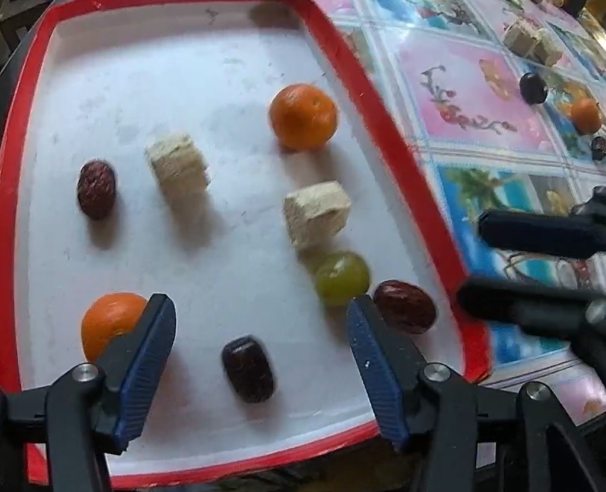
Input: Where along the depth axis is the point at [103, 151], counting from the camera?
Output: 17.6 centimeters
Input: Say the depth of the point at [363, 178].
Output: 19.8 centimeters
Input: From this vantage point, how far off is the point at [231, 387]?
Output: 14.5 centimeters
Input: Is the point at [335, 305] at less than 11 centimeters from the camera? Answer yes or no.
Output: No
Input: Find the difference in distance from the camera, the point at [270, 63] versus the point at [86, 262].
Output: 7.2 centimeters
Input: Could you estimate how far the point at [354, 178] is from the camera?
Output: 19.7 centimeters
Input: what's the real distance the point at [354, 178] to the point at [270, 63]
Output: 10.3 centimeters
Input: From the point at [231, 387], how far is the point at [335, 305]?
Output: 5.6 centimeters
